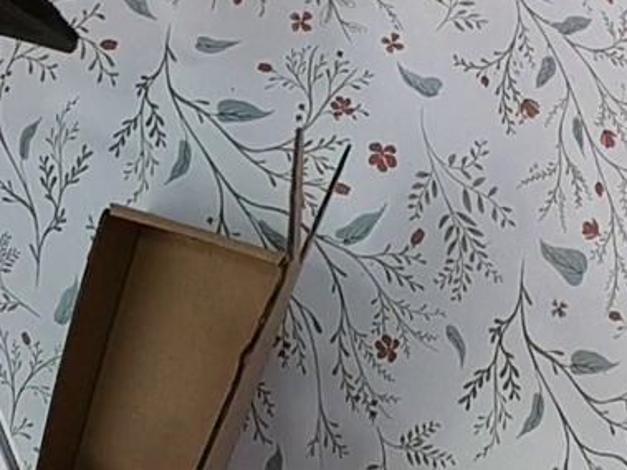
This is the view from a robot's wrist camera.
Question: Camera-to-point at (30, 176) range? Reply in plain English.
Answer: I'd estimate 12.5 inches.

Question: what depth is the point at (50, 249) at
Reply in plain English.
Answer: 12.4 inches or so.

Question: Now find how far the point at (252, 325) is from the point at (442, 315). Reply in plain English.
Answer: About 4.1 inches.

